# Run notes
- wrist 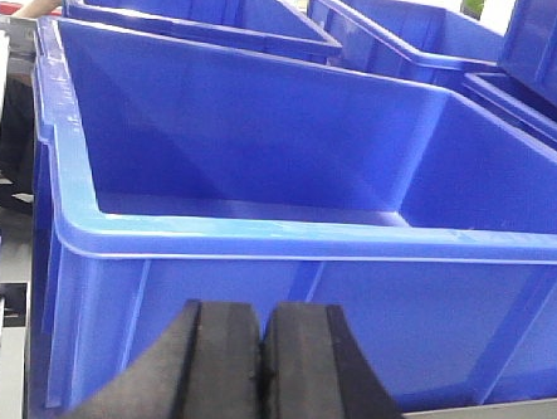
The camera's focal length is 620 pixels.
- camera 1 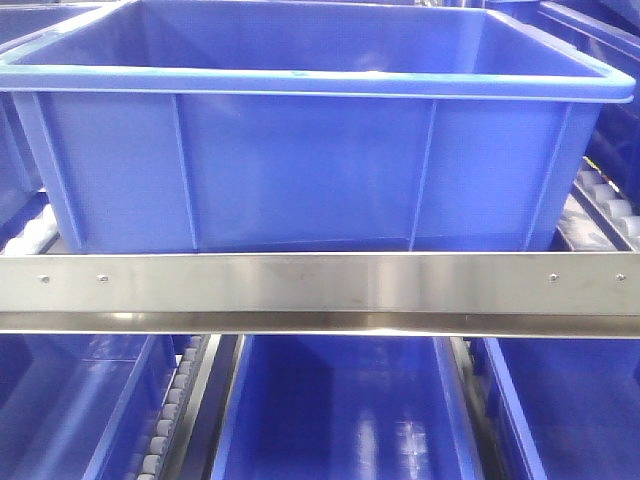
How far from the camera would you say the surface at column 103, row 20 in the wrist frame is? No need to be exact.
782 millimetres
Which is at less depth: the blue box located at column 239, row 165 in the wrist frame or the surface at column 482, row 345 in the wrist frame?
The surface at column 482, row 345 in the wrist frame
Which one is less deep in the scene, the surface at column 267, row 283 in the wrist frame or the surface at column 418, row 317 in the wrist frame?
The surface at column 267, row 283 in the wrist frame
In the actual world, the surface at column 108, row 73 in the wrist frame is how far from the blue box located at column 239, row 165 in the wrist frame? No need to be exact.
160 millimetres
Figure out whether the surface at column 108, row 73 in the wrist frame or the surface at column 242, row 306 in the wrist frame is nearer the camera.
The surface at column 242, row 306 in the wrist frame
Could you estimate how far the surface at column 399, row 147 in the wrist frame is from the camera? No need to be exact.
739 millimetres
